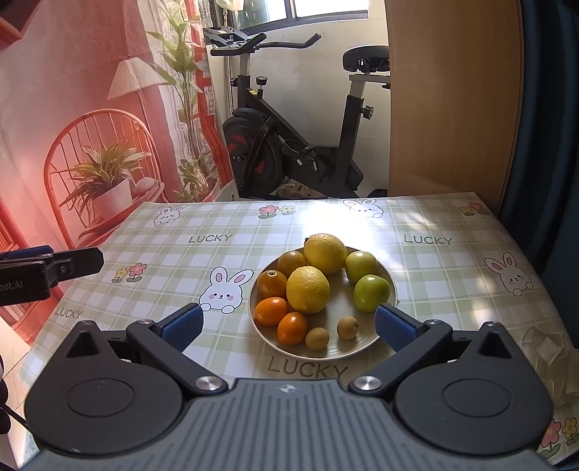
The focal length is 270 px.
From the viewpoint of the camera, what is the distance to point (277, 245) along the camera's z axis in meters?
0.464

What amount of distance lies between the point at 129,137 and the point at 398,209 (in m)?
0.778

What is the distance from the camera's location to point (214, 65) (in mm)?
1242

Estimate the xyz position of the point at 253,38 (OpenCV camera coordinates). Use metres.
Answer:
(-0.115, -0.685, 0.731)

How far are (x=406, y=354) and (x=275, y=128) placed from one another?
122.5cm

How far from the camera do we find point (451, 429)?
0.036 metres

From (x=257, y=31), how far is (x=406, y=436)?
169.4 centimetres

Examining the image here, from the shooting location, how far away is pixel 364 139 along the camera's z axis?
124.8 centimetres

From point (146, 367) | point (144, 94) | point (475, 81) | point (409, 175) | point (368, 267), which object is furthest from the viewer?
point (144, 94)

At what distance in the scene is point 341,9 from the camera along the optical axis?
97.3 centimetres

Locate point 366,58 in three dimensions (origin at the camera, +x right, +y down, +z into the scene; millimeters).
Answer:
(238, -549, 664)

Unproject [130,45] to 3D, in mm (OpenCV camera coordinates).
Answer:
(-502, -617, 583)

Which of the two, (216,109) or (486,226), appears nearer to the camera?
(486,226)

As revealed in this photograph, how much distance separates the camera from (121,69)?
590mm

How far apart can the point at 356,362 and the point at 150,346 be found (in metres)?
0.264

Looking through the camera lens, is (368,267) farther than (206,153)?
No

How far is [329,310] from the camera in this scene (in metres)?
0.339

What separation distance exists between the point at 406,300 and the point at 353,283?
78mm

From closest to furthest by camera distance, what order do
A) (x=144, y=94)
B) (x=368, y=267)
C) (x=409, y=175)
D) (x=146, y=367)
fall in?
(x=146, y=367), (x=368, y=267), (x=409, y=175), (x=144, y=94)

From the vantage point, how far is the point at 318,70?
3.759ft

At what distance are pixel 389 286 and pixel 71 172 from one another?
2.603 ft

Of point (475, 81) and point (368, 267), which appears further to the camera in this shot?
point (475, 81)

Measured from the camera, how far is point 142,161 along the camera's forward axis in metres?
0.752
